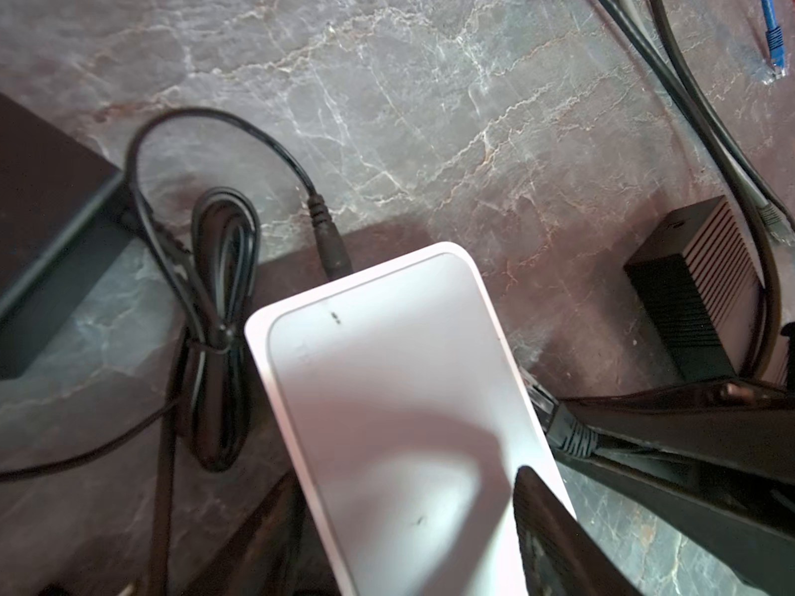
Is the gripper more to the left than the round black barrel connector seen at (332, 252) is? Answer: nope
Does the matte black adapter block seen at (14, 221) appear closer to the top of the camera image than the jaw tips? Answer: yep
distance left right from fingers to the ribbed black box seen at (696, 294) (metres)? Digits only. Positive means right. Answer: 0.143
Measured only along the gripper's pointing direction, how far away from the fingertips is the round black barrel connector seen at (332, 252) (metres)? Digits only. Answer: 0.046
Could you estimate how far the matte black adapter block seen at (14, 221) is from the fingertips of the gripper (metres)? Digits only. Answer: 0.104
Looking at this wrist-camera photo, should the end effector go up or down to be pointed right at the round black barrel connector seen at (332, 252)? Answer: up
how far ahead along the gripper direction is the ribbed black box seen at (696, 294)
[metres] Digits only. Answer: 0.085
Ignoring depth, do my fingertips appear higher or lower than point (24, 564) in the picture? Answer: higher
